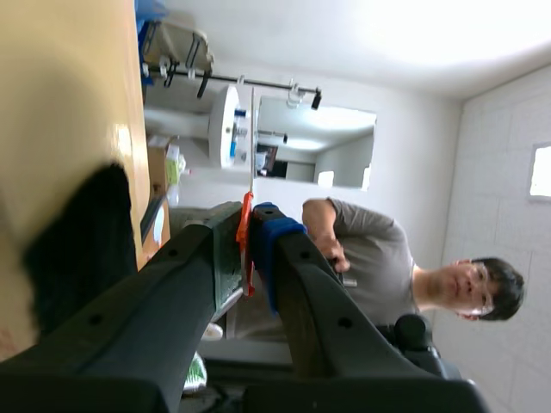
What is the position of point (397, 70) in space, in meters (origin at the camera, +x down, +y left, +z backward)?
(-0.878, -0.761, -2.179)

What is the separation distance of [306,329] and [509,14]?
1.944 m

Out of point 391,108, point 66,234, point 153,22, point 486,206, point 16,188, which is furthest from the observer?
point 391,108

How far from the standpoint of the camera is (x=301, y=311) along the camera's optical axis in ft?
0.237

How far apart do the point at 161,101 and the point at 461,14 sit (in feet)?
6.007

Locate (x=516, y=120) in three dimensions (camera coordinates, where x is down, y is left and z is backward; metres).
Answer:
(-0.508, -1.432, -2.011)

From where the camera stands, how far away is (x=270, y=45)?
206.1 centimetres

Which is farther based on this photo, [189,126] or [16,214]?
[189,126]

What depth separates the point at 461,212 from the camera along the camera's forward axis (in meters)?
2.421

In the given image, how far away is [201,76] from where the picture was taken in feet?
5.552

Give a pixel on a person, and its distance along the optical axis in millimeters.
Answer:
[386, 258], 982 millimeters

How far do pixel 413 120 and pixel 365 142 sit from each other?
1.259 ft

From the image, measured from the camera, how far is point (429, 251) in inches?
101.32

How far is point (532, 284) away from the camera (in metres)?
1.791

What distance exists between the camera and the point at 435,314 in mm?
2592

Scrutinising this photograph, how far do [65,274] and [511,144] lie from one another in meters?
2.452

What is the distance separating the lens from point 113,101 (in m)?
0.154

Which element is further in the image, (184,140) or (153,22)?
(184,140)
